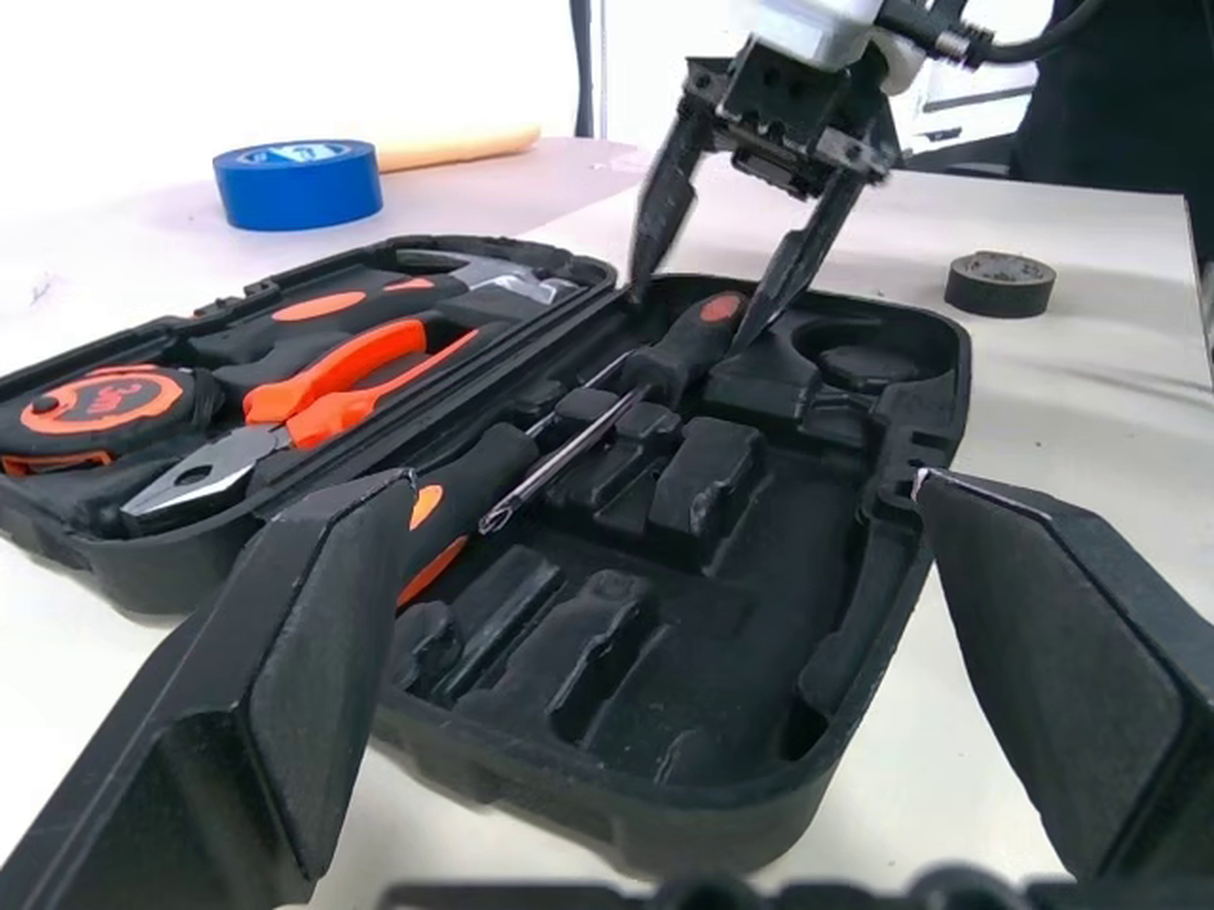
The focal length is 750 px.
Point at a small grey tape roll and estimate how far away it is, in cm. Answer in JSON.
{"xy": [1000, 285], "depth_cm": 35.4}
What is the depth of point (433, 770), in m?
0.139
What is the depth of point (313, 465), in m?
0.198
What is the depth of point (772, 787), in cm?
12.0
